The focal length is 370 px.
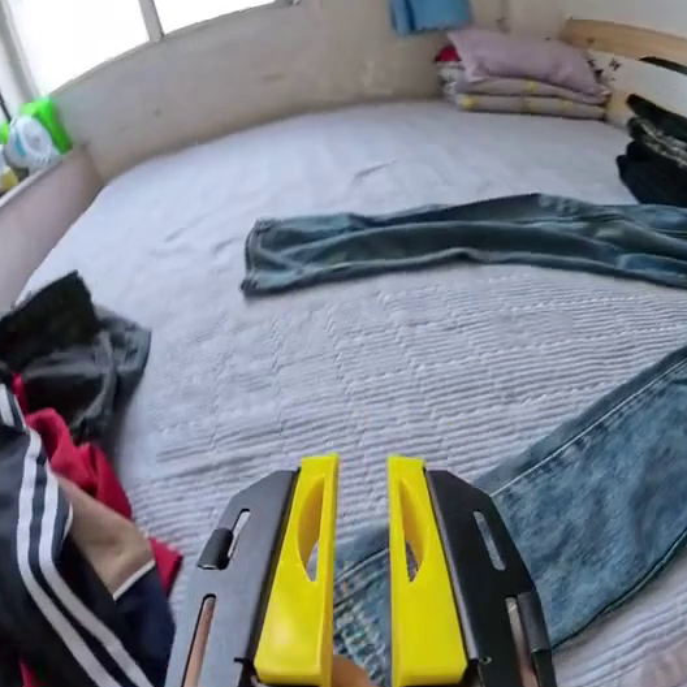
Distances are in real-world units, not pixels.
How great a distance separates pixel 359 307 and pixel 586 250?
383mm

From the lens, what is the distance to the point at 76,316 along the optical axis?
0.461 meters

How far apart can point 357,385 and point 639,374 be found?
32.0 cm

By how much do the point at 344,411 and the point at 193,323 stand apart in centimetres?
30.0

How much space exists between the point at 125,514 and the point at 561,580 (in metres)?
0.399

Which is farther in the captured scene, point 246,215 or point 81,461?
point 246,215

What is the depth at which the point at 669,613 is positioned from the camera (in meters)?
0.160

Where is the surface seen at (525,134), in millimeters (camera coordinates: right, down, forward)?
(600, -773, 1123)

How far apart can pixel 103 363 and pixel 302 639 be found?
47.2cm

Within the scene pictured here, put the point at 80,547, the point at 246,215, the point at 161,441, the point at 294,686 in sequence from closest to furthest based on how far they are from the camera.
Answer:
the point at 294,686 → the point at 80,547 → the point at 161,441 → the point at 246,215

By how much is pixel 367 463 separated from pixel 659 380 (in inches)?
13.41

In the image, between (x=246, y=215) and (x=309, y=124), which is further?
(x=309, y=124)

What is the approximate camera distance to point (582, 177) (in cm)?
80.8

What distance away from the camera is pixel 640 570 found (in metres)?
0.193

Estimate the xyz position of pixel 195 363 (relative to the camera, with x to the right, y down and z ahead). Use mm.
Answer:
(-192, 19, 461)

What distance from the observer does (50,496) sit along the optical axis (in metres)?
0.219

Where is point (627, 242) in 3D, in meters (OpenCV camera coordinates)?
(0.478, -0.209, 0.522)

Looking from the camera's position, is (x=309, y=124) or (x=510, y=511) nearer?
(x=510, y=511)

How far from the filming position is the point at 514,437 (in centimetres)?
30.6

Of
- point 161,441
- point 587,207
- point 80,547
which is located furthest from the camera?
point 587,207

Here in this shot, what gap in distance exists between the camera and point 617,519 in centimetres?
22.7

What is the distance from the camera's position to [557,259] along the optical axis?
50.5cm

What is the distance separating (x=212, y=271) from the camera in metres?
0.639
